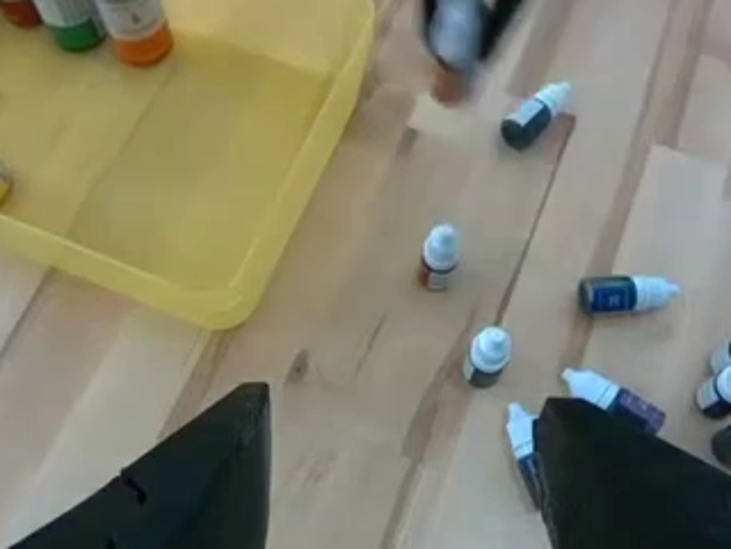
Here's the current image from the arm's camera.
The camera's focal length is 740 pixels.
Question: What is the depth value of the yellow tray at pixel [188, 145] in inches?
Answer: 16.4 in

Question: How far apart are the spot at [55, 449] and the yellow tray at pixel [188, 145] in real space, point to point in inches?
Answer: 7.0 in

Question: Along the viewing direction, how far away is the spot at [398, 72] in inches?
Answer: 17.4 in

Question: Next: the spot at [55, 449] or the spot at [649, 211], which is closer to the camera?
Answer: The spot at [55, 449]

Question: how far away is the spot at [330, 138] from the camera in this shot
[inches]
Answer: 15.7 in

Question: What's the distance to the spot at [382, 245] from the camera position in inches?
Answer: 15.5 in

Question: Report the depth value at the spot at [471, 268]. [inches]
Answer: 15.3 in

Question: How far is the spot at [35, 200] from where the picture was taken in inches?
Answer: 15.8 in

